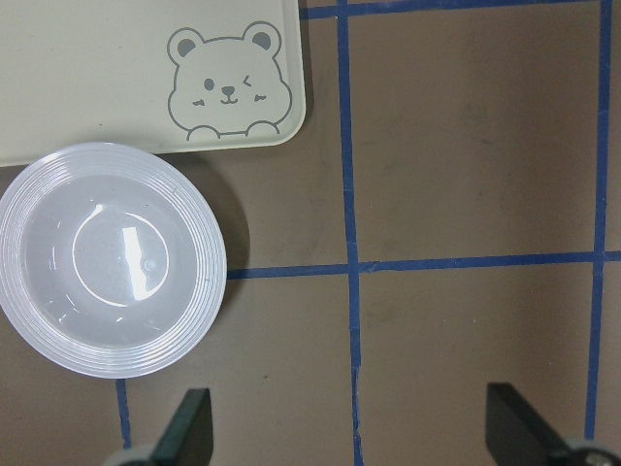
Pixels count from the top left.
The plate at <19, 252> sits 15 inches from the gripper's fingertips.
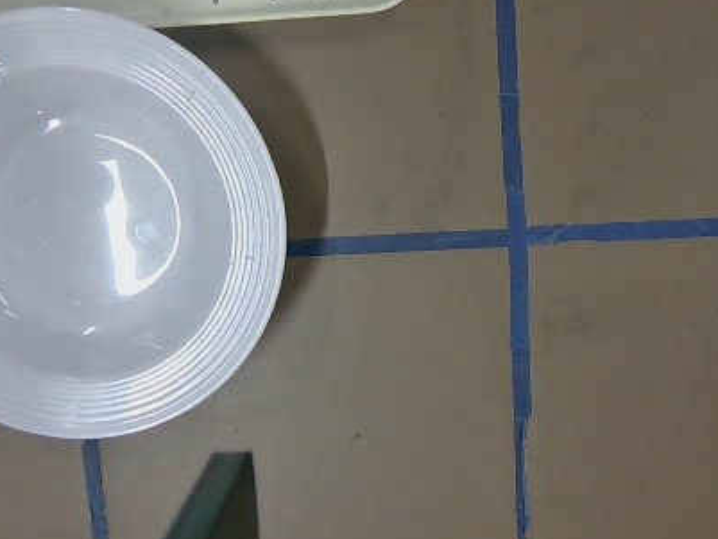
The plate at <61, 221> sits 14 inches from the gripper's fingertips.
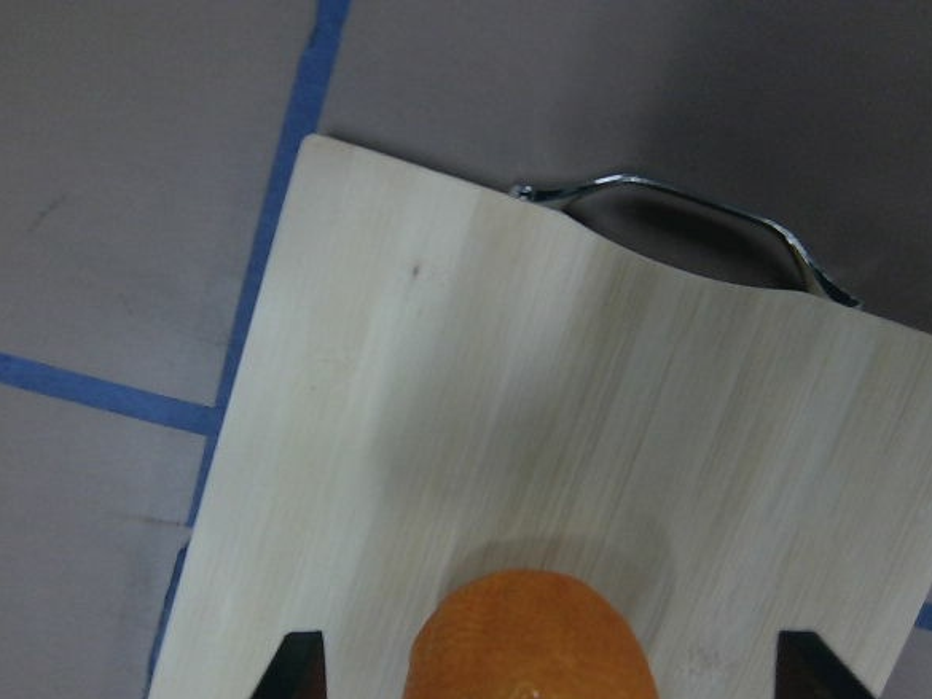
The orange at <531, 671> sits 1 inch from the gripper's fingertips.
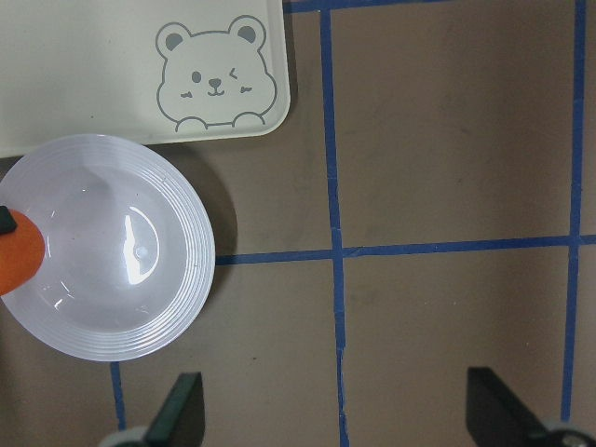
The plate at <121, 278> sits 14 inches from the gripper's fingertips.
